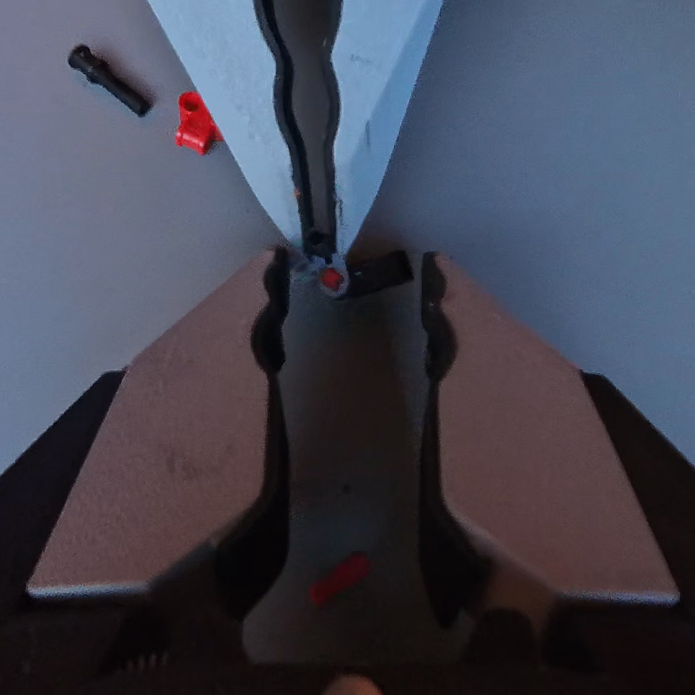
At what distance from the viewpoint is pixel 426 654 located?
146mm

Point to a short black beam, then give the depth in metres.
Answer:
(381, 271), 0.164 metres

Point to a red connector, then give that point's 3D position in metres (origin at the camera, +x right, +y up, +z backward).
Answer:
(194, 128), at (-0.042, 0.062, -0.160)

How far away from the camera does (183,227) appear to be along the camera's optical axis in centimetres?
15.9

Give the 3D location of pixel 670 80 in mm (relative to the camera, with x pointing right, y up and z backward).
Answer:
(124, 103, -212)

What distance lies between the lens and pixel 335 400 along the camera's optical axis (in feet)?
0.514

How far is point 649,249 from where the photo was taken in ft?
0.626

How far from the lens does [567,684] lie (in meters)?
0.054

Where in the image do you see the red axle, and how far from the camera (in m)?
[340,577], 0.143 m

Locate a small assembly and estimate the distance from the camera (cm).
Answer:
(333, 279), 14.7 cm

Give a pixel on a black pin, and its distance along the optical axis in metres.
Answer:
[108, 79], 0.158 metres

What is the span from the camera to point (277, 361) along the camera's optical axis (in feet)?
0.387

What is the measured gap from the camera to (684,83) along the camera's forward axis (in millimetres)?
214

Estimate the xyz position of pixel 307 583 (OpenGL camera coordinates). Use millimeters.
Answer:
(-9, -56, -145)

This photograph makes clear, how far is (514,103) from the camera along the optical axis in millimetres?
194
